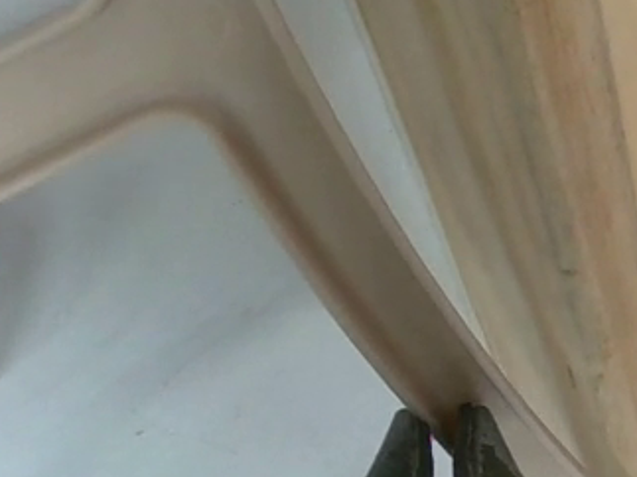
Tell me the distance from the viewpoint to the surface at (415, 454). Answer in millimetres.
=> 111 mm.
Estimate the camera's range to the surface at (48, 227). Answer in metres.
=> 0.146 m.
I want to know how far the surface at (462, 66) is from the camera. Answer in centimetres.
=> 12.7 cm.
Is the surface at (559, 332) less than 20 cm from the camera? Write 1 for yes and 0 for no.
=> 1
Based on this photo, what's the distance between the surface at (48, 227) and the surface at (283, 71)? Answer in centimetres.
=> 4.6 cm.
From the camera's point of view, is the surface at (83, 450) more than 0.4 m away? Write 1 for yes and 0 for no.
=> 0
